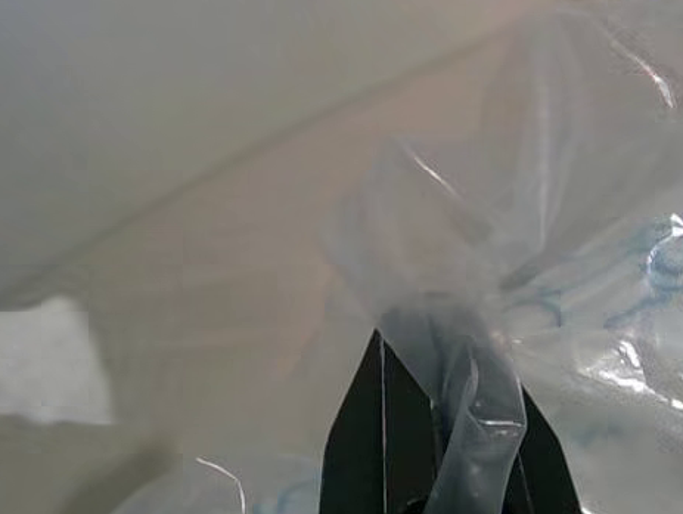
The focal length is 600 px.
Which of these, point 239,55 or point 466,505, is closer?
point 466,505

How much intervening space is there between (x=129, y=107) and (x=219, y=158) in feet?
0.484

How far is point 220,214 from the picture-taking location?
34.90 inches

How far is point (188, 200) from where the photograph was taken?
3.156 ft

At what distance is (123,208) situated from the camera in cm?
95.0

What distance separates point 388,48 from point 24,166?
56.1cm

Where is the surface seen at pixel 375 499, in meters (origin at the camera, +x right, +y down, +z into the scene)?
(0.004, 0.028, 0.069)

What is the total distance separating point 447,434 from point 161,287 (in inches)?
30.71

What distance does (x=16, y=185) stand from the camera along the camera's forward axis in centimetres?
89.9

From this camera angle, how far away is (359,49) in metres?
0.873

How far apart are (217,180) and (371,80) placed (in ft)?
0.946

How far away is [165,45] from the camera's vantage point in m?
0.835

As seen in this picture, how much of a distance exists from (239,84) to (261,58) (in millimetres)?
51

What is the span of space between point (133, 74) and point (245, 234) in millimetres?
280

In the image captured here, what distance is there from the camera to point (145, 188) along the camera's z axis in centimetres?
93.8

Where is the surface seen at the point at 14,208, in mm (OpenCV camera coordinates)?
(-491, -73, 917)

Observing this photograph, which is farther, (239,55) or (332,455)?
(239,55)

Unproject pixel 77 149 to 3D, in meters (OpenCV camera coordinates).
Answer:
(-0.385, -0.157, 0.887)

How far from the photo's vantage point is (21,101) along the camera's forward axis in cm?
84.5

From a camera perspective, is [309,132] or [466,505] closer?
[466,505]

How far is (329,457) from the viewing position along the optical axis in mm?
78
